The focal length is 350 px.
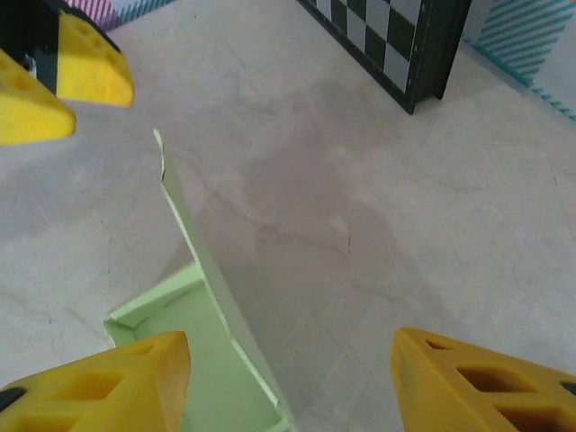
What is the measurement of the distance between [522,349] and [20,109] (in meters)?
0.369

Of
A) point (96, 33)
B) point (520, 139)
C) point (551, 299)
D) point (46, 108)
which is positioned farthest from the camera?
point (520, 139)

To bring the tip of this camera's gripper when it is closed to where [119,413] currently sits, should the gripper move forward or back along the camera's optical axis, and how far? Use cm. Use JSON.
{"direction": "back", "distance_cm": 3.4}

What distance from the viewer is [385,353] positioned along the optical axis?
0.950 feet

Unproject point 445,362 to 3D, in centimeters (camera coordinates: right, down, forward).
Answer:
(3.3, 2.9, 7.1)

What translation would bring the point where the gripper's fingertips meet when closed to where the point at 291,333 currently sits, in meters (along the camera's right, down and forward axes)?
(0.005, 0.067, 0.216)

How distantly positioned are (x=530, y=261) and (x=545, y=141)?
0.136m

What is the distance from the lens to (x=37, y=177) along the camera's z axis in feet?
1.462

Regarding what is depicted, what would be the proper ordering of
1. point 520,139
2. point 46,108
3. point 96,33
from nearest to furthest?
point 46,108 < point 96,33 < point 520,139

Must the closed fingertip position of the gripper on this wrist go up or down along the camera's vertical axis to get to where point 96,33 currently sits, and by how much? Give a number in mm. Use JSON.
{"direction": "up", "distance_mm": 161}

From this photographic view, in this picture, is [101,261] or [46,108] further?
[101,261]

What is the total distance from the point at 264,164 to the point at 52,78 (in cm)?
21.0

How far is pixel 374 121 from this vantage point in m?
0.400

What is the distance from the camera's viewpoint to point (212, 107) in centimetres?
45.3

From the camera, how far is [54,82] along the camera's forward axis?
25.0 cm

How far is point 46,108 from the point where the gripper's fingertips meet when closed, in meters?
0.177

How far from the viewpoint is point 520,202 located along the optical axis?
12.98 inches

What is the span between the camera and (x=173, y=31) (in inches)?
21.43

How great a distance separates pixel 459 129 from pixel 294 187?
0.618ft

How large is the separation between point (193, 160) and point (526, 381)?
0.395 m

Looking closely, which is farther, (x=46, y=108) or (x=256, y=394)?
(x=256, y=394)

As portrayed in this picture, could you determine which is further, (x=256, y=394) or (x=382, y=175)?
(x=382, y=175)

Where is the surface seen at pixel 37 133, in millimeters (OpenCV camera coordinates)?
(-131, -44, 186)

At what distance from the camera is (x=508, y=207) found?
1.081 feet

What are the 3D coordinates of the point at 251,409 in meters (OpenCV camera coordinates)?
(-0.026, 0.157, 0.286)

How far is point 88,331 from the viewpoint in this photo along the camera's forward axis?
340mm

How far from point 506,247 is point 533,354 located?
8.9 centimetres
